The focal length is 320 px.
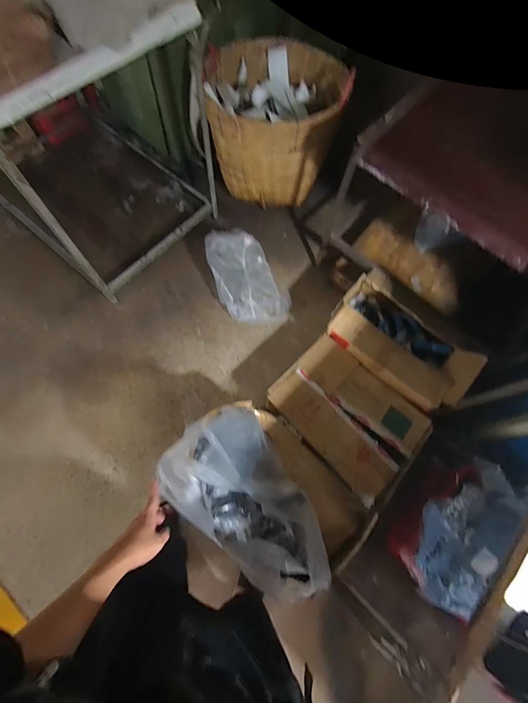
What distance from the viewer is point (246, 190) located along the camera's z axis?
5.551 ft

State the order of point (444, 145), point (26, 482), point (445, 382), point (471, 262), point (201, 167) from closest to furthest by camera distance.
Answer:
point (444, 145) < point (445, 382) < point (26, 482) < point (471, 262) < point (201, 167)

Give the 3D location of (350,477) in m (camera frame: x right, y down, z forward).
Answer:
(0.299, 0.434, 1.116)

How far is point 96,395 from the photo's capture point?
1.431 meters

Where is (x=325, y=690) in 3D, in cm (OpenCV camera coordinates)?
(21.7, 120.2, 114.5)

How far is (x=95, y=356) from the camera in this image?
149.4 cm

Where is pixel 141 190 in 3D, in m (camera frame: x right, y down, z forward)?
(-0.691, -0.905, 1.818)

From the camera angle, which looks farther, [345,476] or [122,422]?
[122,422]

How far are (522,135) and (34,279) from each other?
6.891 ft

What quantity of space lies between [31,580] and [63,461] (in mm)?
415

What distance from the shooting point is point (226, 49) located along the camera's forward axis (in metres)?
1.541

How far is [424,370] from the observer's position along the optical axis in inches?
46.12

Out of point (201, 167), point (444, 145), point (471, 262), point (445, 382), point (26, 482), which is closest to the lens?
point (444, 145)

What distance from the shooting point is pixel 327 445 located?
1.147m

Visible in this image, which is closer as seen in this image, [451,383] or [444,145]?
[444,145]

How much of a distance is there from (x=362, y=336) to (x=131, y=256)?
1160 mm

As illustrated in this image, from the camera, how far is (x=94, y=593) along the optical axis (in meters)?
0.444

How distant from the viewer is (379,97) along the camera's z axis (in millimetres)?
1566

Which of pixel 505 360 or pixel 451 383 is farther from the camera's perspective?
pixel 505 360

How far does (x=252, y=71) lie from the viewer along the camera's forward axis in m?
1.622

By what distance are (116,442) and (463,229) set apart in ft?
4.968

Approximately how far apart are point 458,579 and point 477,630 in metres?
0.619

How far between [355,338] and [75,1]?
1.202 meters
